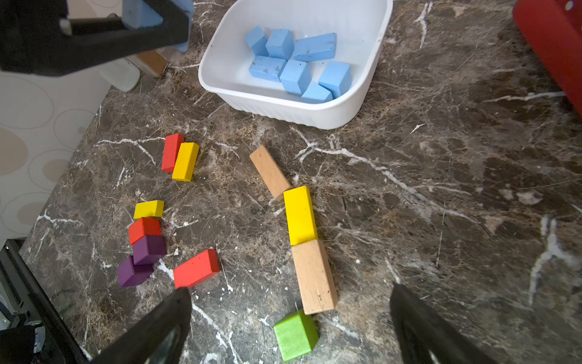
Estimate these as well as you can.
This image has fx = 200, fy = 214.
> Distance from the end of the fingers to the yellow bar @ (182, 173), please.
around 29.1 cm
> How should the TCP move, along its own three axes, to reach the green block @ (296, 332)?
0.5 cm to the right, 11.4 cm down and 4.8 cm forward
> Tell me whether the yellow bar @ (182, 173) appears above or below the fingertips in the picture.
above
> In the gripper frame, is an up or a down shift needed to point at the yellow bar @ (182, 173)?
down
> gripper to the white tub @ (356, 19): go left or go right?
right
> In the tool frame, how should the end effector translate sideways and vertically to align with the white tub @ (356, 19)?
8.6 cm to the right and 14.5 cm up
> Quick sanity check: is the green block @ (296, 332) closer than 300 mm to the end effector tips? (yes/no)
yes
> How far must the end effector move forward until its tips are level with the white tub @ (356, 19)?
around 26.8 cm
